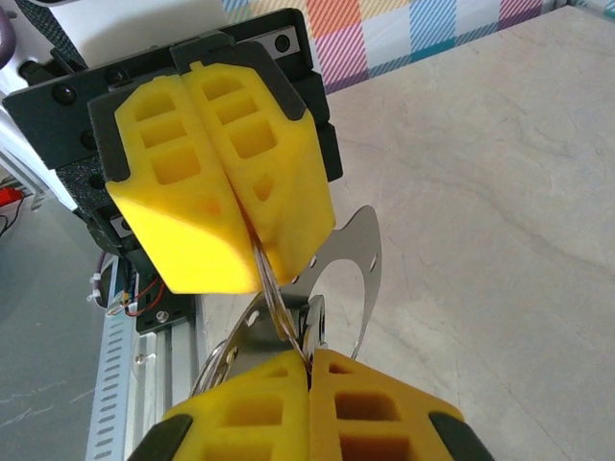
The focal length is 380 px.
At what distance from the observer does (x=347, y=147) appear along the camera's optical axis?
0.556 metres

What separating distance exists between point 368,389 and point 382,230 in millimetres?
380

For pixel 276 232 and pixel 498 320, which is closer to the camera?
pixel 276 232

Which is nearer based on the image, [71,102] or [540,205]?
[71,102]

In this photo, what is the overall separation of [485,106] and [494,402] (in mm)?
409

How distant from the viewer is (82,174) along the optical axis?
0.126 meters

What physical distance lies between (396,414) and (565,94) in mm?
604

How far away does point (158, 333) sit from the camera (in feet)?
1.401

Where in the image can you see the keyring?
(276, 293)

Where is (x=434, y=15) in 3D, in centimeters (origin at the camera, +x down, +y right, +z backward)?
(-38.7, 23.6, -67.1)

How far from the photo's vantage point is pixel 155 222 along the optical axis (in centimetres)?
7.9

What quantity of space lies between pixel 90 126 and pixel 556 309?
381 mm

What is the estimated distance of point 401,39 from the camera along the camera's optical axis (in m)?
0.687

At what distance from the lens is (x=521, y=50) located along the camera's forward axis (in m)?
0.603

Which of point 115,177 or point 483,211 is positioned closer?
point 115,177

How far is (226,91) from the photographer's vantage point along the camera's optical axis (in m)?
0.103

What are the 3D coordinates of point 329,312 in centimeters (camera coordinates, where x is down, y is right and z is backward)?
(8.3, 2.7, -39.1)

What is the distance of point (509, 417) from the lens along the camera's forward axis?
0.293 meters
